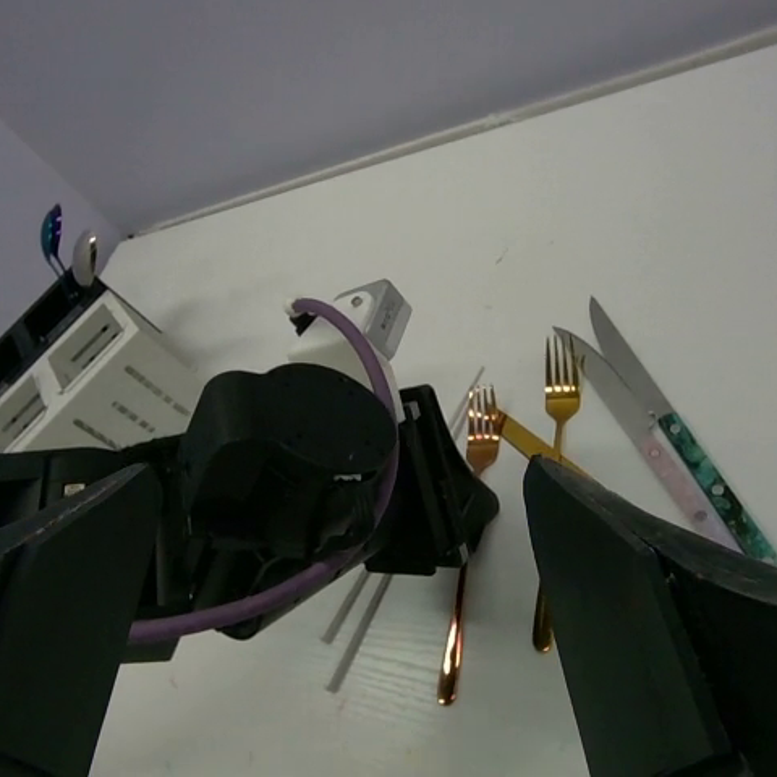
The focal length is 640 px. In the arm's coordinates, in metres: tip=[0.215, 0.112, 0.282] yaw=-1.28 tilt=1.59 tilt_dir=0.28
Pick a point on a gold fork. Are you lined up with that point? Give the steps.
Gold fork: pixel (562, 371)
Where the gripper would land, going straight down: (614, 726)
Offset right in the picture ≈ 0.023 m, ignoring height (the point only appears left of the landing spot because of the viewpoint)
Offset up in the picture ≈ 0.224 m
Picture right, in the arm's axes = (cos(yaw), sin(yaw)) = (cos(-1.28), sin(-1.28)) = (0.287, -0.958)
Picture up, in the arm's axes = (-sin(yaw), cos(yaw)) = (0.958, 0.287)
Move = offset right × picture right + offset up × picture up = 0.023 × (0.287, -0.958) + 0.224 × (0.958, 0.287) = (0.221, 0.042) m
New position = tip + move = (0.215, 0.112) + (0.221, 0.042) = (0.436, 0.154) m
Length of the move = √(0.221² + 0.042²) = 0.225 m
Lined up (within 0.02 m)? 0.225 ≥ 0.02, so no
